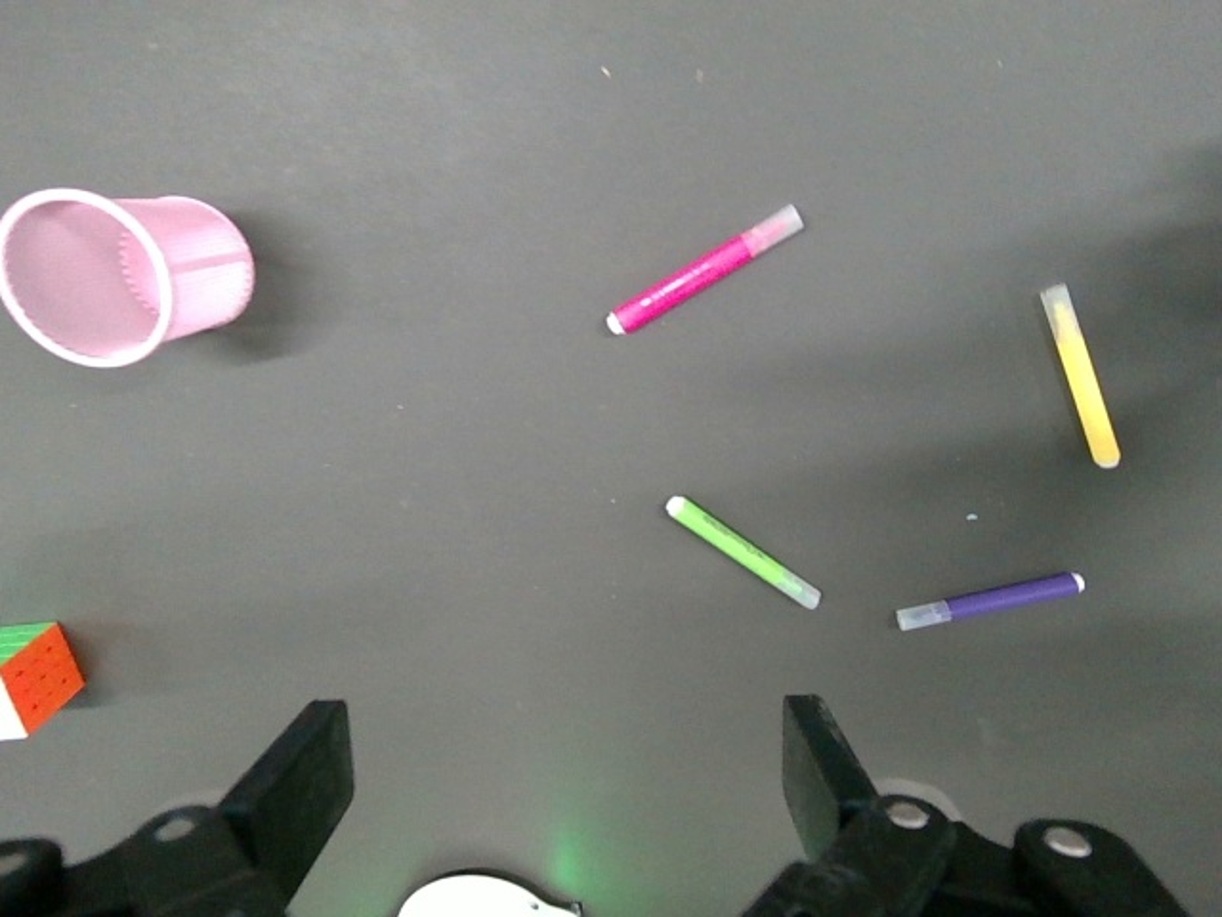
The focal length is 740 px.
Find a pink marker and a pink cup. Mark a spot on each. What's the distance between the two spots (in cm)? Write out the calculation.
Pink marker: at (739, 249), depth ≈ 45.6 cm
Pink cup: at (107, 277), depth ≈ 45.2 cm
Difference across the image ≈ 39.0 cm
Depth difference = 45.6 - 45.2 = 0.4 cm
Distance = sqrt(difference across the image^2 + depth difference^2) = sqrt(39.0^2 + 0.4^2) = 39.0 cm
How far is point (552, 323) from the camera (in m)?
0.481
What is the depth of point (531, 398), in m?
0.498
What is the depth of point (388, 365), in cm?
49.1
